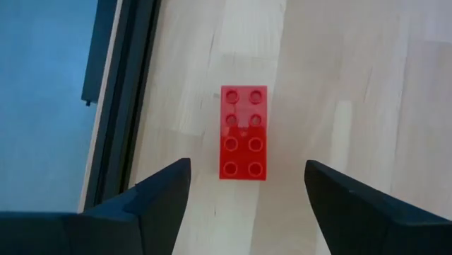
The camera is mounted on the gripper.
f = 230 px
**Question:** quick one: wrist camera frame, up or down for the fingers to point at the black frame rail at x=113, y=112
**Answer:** up

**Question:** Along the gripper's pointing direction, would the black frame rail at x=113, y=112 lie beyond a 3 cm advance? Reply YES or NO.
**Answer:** YES

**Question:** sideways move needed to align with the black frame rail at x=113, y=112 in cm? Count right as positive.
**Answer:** -9.4

